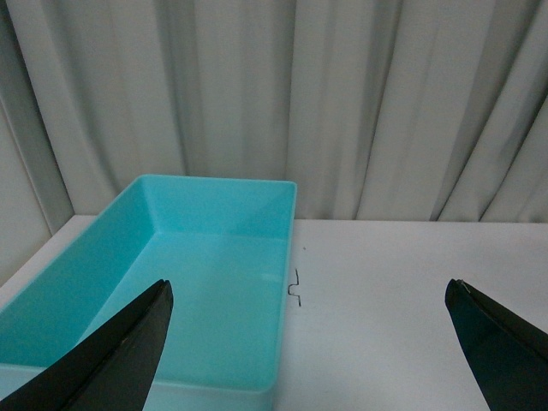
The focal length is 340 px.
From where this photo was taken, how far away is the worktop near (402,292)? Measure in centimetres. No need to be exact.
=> Close to 46 centimetres.
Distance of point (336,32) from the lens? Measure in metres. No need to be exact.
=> Somewhere near 0.43 metres.
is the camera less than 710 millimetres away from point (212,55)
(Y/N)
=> Y
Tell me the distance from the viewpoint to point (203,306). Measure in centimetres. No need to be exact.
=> Looks like 42 centimetres.
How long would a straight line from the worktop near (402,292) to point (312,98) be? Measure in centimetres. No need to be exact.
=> approx 29 centimetres
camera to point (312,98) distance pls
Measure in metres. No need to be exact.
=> Depth: 0.47 metres.
